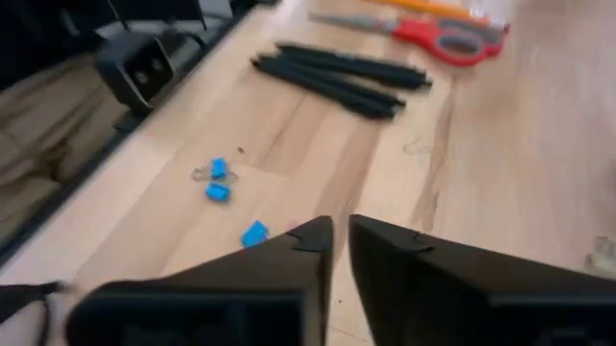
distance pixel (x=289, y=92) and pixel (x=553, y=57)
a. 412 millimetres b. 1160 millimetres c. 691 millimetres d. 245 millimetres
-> d
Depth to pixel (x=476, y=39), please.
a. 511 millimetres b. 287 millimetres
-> b
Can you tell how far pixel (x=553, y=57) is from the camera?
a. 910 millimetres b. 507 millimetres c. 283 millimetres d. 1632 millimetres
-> c
